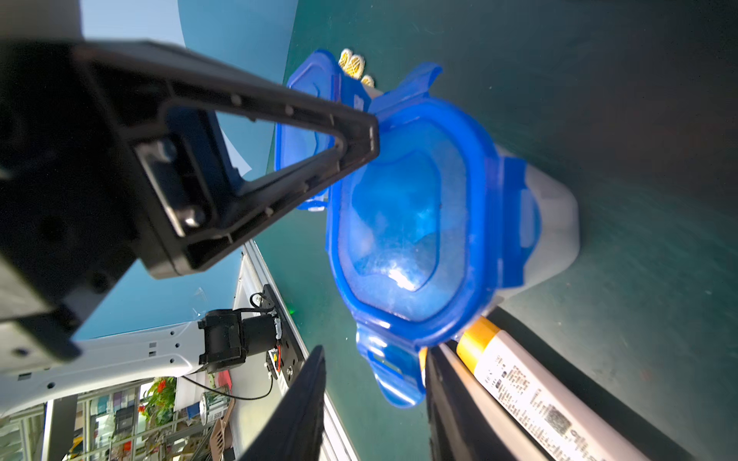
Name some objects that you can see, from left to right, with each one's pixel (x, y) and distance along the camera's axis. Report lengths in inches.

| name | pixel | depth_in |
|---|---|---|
| plastic container with blue lid | [422, 237] | 3.7 |
| white tube with orange cap | [567, 428] | 5.9 |

